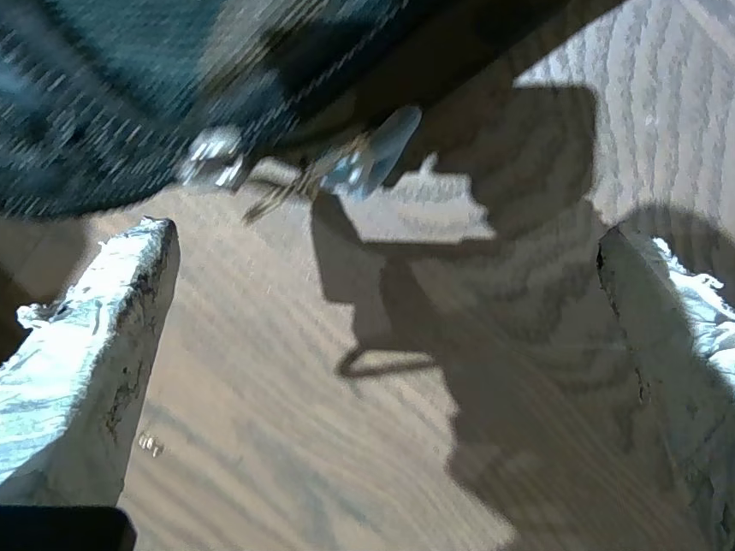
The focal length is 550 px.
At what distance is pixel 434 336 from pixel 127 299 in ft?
0.647

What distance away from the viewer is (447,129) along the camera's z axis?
0.240m

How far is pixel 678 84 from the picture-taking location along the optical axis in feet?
0.716

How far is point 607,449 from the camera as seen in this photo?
0.280 metres

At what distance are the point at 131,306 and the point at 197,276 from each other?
0.197 meters

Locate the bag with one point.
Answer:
(51, 70)

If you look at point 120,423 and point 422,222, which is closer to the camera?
point 120,423

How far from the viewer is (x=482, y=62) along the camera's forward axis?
22.3 centimetres

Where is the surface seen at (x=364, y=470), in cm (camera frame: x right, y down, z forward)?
(-0.2, 10.9, 30.7)

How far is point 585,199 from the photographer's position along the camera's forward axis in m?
0.240

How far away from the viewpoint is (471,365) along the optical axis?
276 mm

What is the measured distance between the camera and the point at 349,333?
28.0 centimetres

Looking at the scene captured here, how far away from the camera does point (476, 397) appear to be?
282mm

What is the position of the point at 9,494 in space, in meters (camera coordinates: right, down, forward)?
(-0.041, 0.025, 0.061)

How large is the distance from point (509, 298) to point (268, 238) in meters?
0.119

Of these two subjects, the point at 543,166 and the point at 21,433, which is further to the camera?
the point at 543,166

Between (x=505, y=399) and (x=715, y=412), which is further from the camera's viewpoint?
(x=505, y=399)

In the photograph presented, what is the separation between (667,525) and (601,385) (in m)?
0.088
